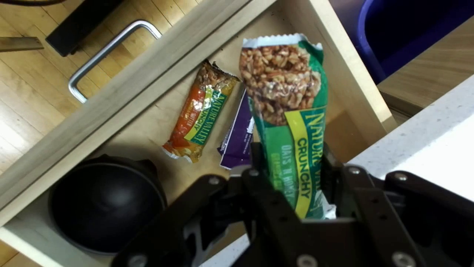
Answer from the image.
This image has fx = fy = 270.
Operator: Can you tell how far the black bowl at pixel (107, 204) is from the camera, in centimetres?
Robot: 34.0
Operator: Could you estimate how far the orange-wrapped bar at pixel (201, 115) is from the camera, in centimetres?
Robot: 30.3
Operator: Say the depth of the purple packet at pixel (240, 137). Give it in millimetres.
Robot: 311
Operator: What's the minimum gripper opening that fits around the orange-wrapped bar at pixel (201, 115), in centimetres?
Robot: 4.0
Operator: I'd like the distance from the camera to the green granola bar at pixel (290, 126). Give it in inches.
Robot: 5.2
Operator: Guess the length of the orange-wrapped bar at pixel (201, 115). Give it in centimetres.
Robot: 11.7
